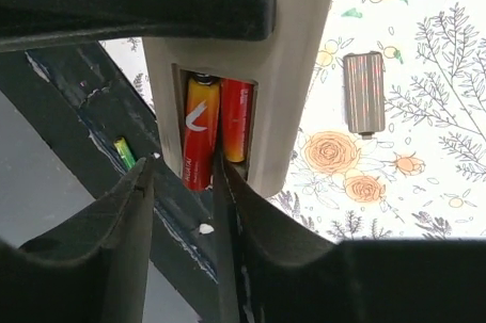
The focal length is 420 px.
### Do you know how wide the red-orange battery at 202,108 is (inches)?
0.4 in

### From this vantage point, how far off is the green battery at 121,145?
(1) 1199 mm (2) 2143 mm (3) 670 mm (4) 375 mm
4

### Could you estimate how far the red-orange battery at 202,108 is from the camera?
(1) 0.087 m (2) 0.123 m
2

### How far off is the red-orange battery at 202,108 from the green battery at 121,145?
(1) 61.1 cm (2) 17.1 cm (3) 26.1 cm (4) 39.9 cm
3

